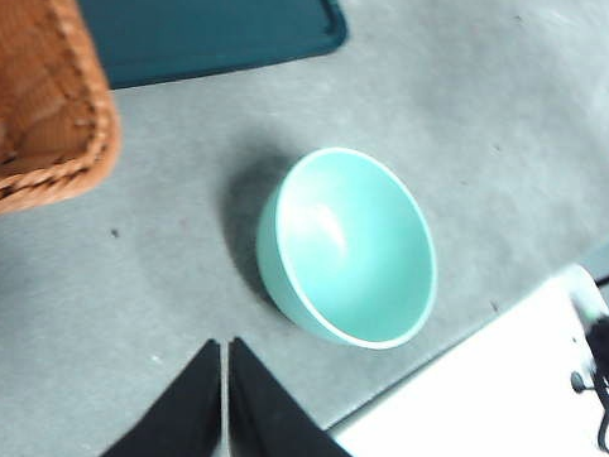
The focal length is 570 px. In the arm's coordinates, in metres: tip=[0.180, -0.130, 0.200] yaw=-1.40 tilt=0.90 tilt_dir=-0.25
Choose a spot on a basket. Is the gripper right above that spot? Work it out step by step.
Basket: at (48, 144)
Where the gripper would land: (47, 429)
Error right in the picture ≈ -0.025 m
Error up in the picture ≈ 0.125 m
Picture right, in the arm's axes = (cos(yaw), sin(yaw)) = (cos(-1.40), sin(-1.40)) = (0.170, -0.985)
Picture up, in the arm's axes = (-sin(yaw), cos(yaw)) = (0.985, 0.170)
Move = error right × picture right + error up × picture up = -0.025 × (0.170, -0.985) + 0.125 × (0.985, 0.170) = (0.119, 0.046) m
New position = tip + move = (0.180, -0.130) + (0.119, 0.046) = (0.299, -0.084) m
Length of the move = √(0.119² + 0.046²) = 0.128 m
Lined up (within 0.02 m)? 0.128 ≥ 0.02, so no
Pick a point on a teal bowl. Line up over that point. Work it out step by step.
Teal bowl: at (344, 248)
Where the gripper would land: (47, 429)
Error right in the picture ≈ 0.190 m
Error up in the picture ≈ 0.127 m
Picture right, in the arm's axes = (cos(yaw), sin(yaw)) = (cos(-1.40), sin(-1.40)) = (0.170, -0.985)
Picture up, in the arm's axes = (-sin(yaw), cos(yaw)) = (0.985, 0.170)
Move = error right × picture right + error up × picture up = 0.190 × (0.170, -0.985) + 0.127 × (0.985, 0.170) = (0.157, -0.166) m
New position = tip + move = (0.180, -0.130) + (0.157, -0.166) = (0.337, -0.296) m
Length of the move = √(0.157² + (-0.166)²) = 0.228 m
Lined up already (within 0.02 m)? 0.228 ≥ 0.02, so no
